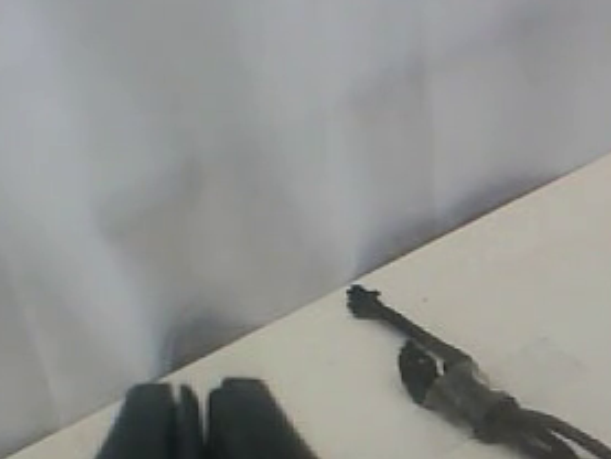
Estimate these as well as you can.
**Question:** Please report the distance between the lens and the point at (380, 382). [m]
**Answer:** 0.578

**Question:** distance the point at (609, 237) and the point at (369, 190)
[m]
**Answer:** 0.141

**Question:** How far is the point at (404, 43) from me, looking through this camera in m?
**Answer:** 0.588

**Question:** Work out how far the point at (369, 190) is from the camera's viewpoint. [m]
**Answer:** 0.627

